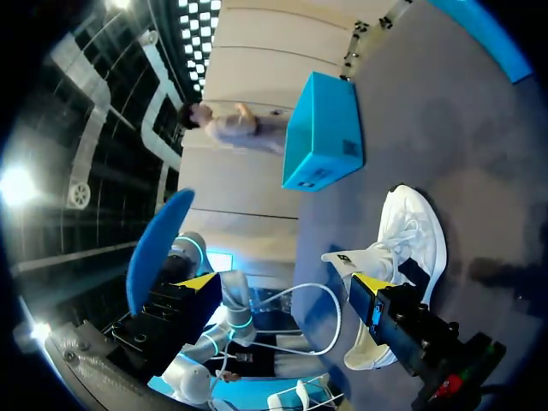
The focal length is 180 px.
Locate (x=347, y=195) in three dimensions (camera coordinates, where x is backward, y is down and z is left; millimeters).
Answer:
(-493, -43, -174)

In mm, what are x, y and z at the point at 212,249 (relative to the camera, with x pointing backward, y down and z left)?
(-1910, 443, 838)

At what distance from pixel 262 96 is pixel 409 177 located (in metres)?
2.22

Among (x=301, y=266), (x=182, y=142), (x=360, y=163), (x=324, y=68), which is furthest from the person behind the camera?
(x=324, y=68)

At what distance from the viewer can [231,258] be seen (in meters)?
1.88

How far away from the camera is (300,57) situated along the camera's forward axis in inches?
67.41

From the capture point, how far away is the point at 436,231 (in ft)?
0.60

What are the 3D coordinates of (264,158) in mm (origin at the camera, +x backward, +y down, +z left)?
(-1831, -546, 231)

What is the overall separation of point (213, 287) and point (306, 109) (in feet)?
2.27

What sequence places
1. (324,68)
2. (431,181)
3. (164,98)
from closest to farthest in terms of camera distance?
1. (431,181)
2. (324,68)
3. (164,98)

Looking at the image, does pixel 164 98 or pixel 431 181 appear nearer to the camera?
pixel 431 181

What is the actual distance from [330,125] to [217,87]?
211.6 cm

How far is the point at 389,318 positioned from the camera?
2.27 inches

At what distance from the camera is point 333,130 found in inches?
15.89

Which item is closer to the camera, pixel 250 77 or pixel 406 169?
pixel 406 169

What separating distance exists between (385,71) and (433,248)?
1.331 ft

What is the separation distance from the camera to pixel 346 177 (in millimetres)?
501

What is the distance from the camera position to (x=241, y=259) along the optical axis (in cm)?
196.9

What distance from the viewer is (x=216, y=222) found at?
1869 mm

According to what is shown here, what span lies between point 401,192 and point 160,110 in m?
6.74

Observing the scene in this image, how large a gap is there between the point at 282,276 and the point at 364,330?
196.5 centimetres

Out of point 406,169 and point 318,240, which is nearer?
point 406,169

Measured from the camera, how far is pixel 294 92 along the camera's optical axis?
1937 millimetres
